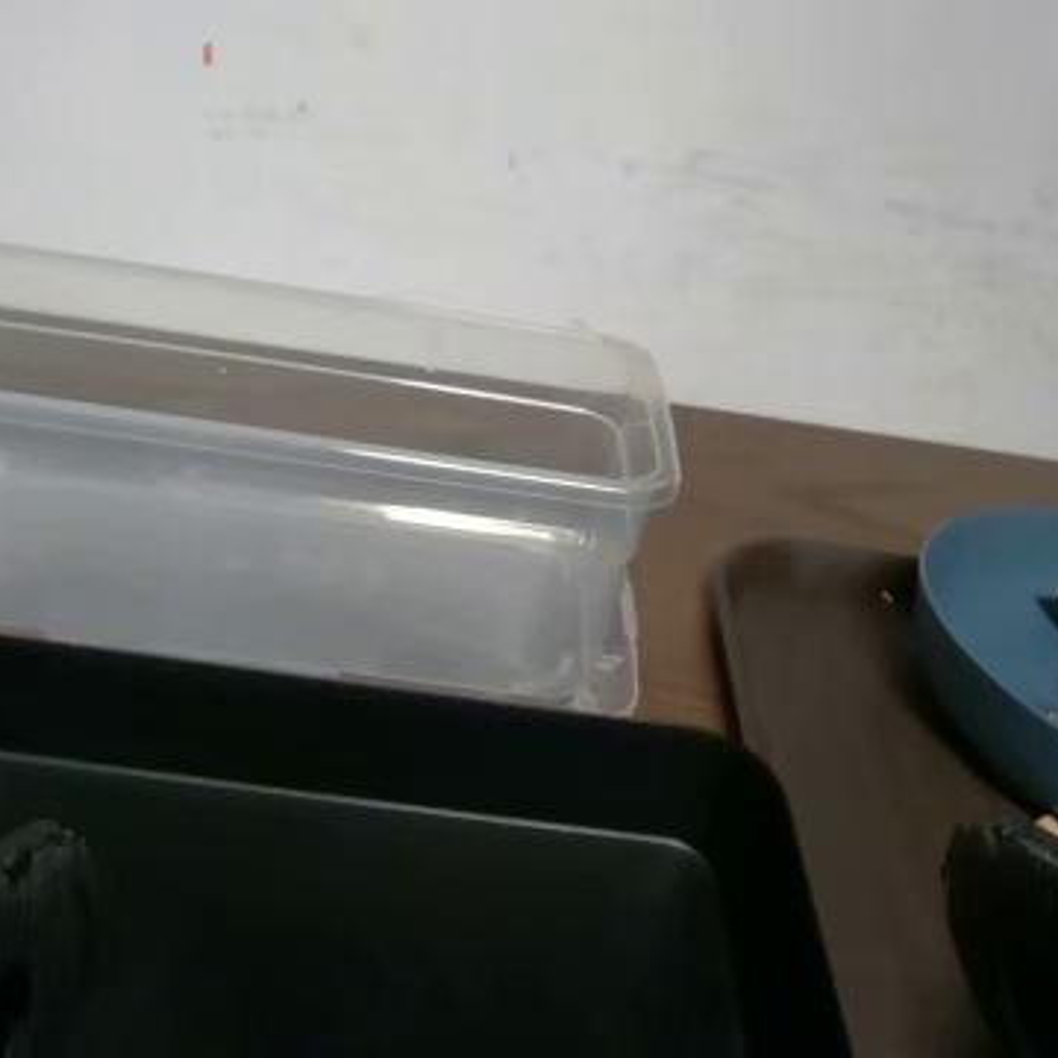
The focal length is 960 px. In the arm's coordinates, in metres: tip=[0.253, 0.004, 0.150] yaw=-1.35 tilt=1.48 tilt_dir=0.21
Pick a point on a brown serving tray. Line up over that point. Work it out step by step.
Brown serving tray: at (839, 718)
Where the gripper would land: below the picture
Gap right in the picture: about 0.154 m
Gap up in the picture: about 0.217 m
Picture right, in the arm's axes = (cos(yaw), sin(yaw)) = (cos(-1.35), sin(-1.35)) = (0.219, -0.976)
Picture up, in the arm's axes = (-sin(yaw), cos(yaw)) = (0.976, 0.219)
Move = gap right * picture right + gap up * picture up = 0.154 * (0.219, -0.976) + 0.217 * (0.976, 0.219) = (0.246, -0.103) m
Target = tip + move = (0.253, 0.004) + (0.246, -0.103) = (0.499, -0.099) m
Length of the move = sqrt(0.246^2 + (-0.103)^2) = 0.267 m
Lined up to begin with (within 0.02 m)? 0.267 >= 0.02, so no
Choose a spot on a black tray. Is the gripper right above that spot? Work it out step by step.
Black tray: at (421, 877)
Where the gripper would land: below the picture
Gap right in the picture: about -0.002 m
Gap up in the picture: about 0.125 m
Picture right, in the arm's axes = (cos(yaw), sin(yaw)) = (cos(-1.35), sin(-1.35)) = (0.219, -0.976)
Picture up, in the arm's axes = (-sin(yaw), cos(yaw)) = (0.976, 0.219)
Move = gap right * picture right + gap up * picture up = -0.002 * (0.219, -0.976) + 0.125 * (0.976, 0.219) = (0.122, 0.029) m
Target = tip + move = (0.253, 0.004) + (0.122, 0.029) = (0.375, 0.033) m
Length of the move = sqrt(0.122^2 + 0.029^2) = 0.125 m
Lined up (within 0.02 m)? 0.125 >= 0.02, so no
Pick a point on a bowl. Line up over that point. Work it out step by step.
Bowl: at (1009, 556)
Where the gripper would land: below the picture
Gap right in the picture: about 0.254 m
Gap up in the picture: about 0.309 m
Picture right, in the arm's axes = (cos(yaw), sin(yaw)) = (cos(-1.35), sin(-1.35)) = (0.219, -0.976)
Picture up, in the arm's axes = (-sin(yaw), cos(yaw)) = (0.976, 0.219)
Move = gap right * picture right + gap up * picture up = 0.254 * (0.219, -0.976) + 0.309 * (0.976, 0.219) = (0.357, -0.180) m
Target = tip + move = (0.253, 0.004) + (0.357, -0.180) = (0.610, -0.176) m
Length of the move = sqrt(0.357^2 + (-0.180)^2) = 0.400 m
Lined up to begin with (within 0.02 m)? 0.400 >= 0.02, so no
